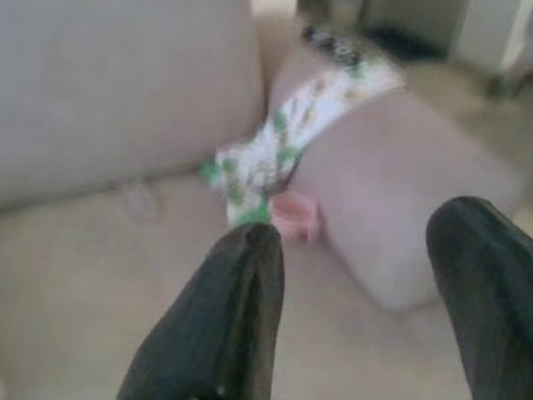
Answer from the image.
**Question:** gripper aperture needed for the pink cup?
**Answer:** 0.074 m

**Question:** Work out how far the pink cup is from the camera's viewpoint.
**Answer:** 0.796 m

